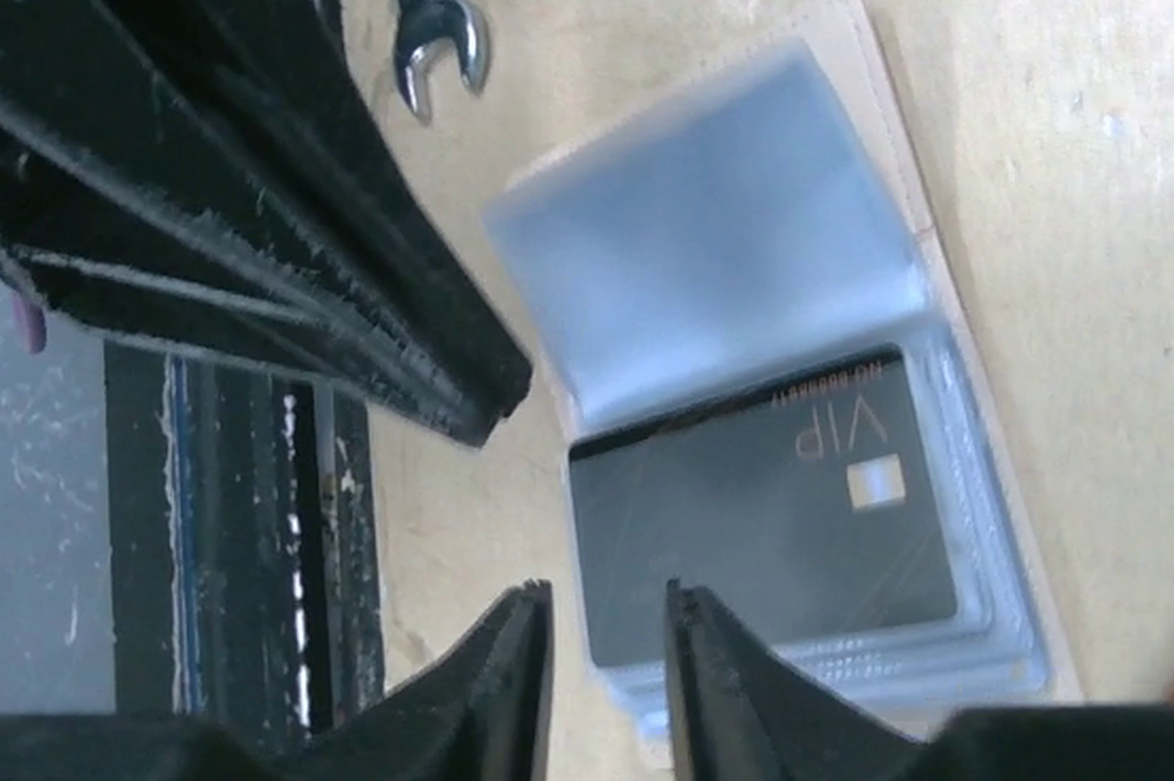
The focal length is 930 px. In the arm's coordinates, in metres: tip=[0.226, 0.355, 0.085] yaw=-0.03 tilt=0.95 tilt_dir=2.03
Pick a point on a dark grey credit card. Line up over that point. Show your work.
Dark grey credit card: pixel (758, 499)
Spot straight below the gripper: (753, 592)
Gap right in the image ~ 0.000 m
Gap up in the image ~ 0.019 m
Image right, in the arm's axes = (cos(yaw), sin(yaw)) = (cos(-0.03), sin(-0.03)) = (1.000, -0.030)
Image up, in the arm's axes = (-sin(yaw), cos(yaw)) = (0.030, 1.000)
Move = gap right * image right + gap up * image up = 0.000 * (1.000, -0.030) + 0.019 * (0.030, 1.000) = (0.001, 0.019) m
Target = tip + move = (0.226, 0.355) + (0.001, 0.019) = (0.227, 0.374) m
Length of the move = sqrt(0.001**2 + 0.019**2) = 0.019 m
Already lined up (within 0.02 m)? 0.019 < 0.02, so yes
